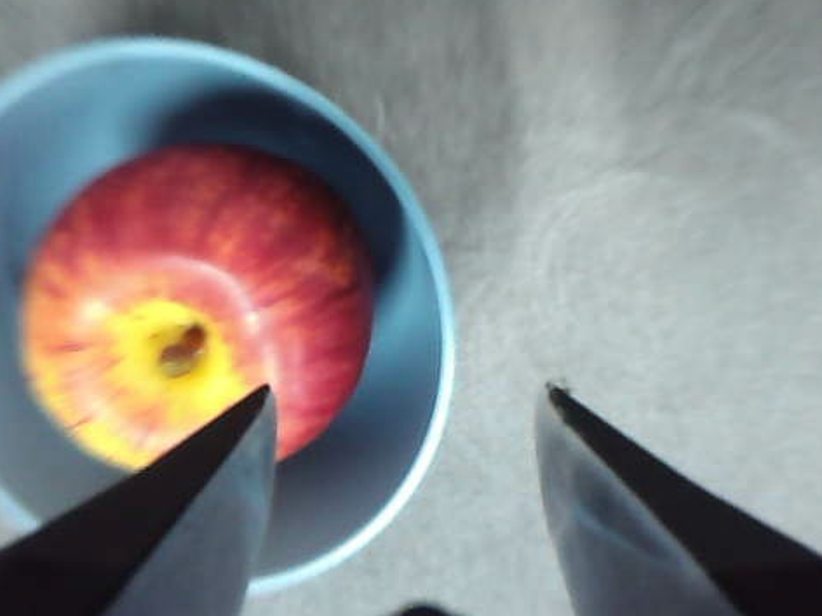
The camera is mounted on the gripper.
1. I need to know whether the apple seen at column 199, row 300 is less than 2.9 centimeters from the hand's fingertips. Reply YES or NO.
NO
